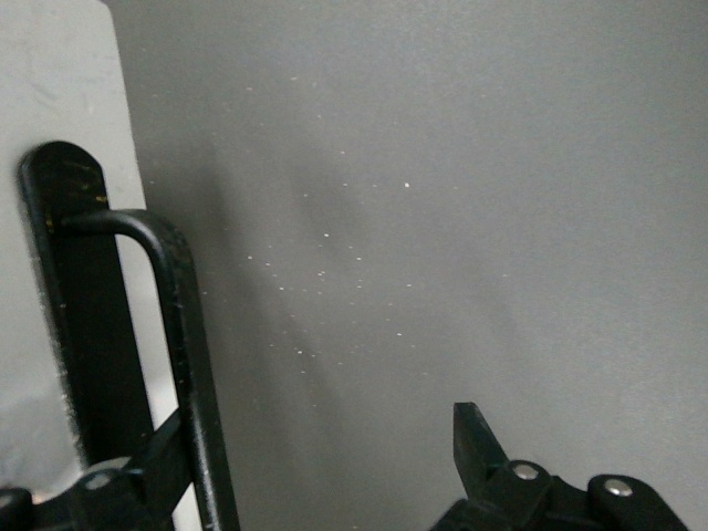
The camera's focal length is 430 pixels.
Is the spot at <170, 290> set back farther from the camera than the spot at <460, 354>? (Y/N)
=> N.
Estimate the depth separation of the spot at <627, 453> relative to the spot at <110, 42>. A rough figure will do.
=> Depth difference is 12 cm.
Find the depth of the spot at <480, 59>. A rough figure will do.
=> The depth is 25 cm.
